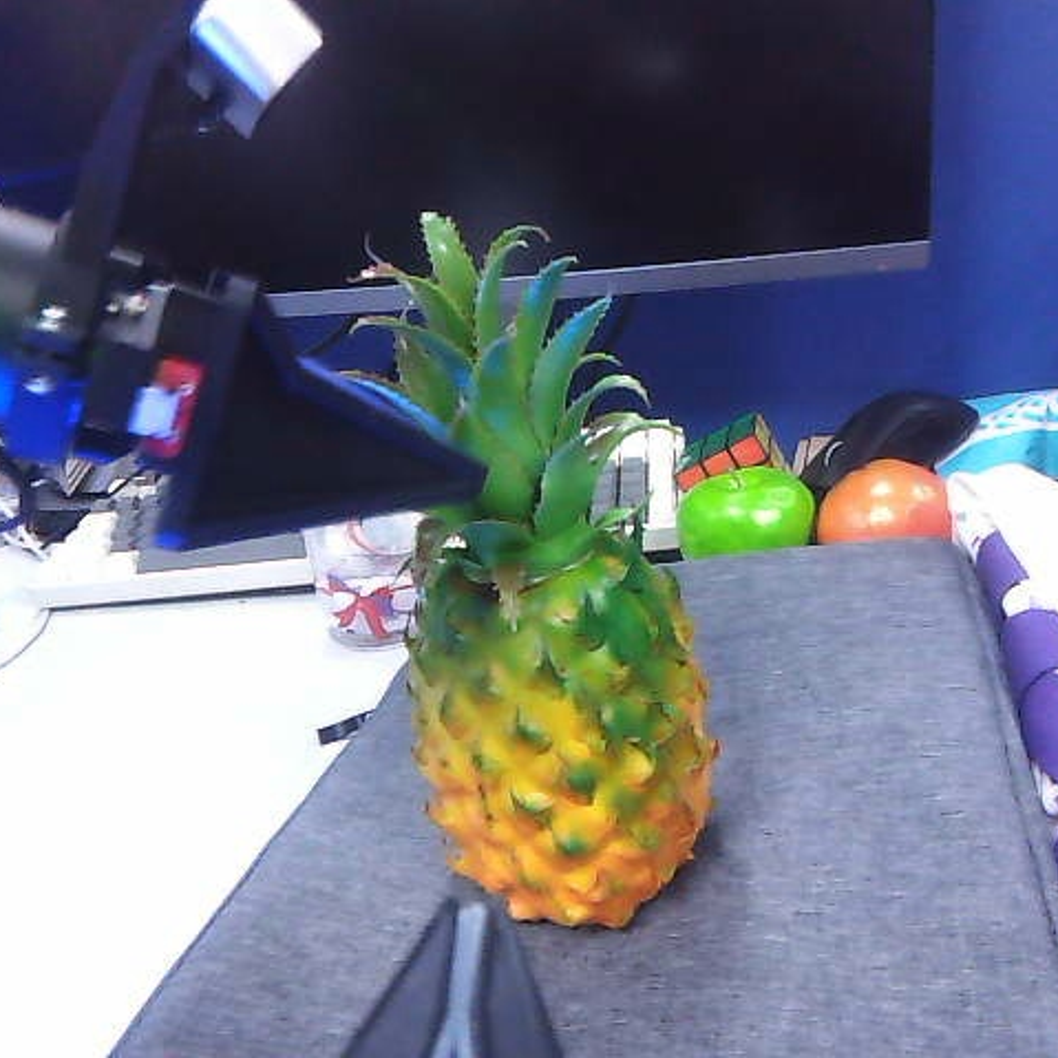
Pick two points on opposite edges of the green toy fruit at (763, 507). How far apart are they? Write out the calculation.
Actual size: about 7.5 cm
Edges: (678, 518), (814, 501)
Size in pixels = sqrt((814 - 678)^2 + (518 - 501)^2) = 137 px
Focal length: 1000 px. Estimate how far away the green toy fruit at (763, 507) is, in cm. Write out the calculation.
Depth = focal length * actual size / size in pixels = 1000 * 7.5 / 137 = 54.7 cm
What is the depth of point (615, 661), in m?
0.28
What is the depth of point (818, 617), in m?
0.45
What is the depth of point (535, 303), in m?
0.29
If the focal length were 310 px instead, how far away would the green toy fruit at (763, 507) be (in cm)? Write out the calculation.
Depth = focal length * actual size / size in pixels = 310 * 7.5 / 137 = 17.0 cm
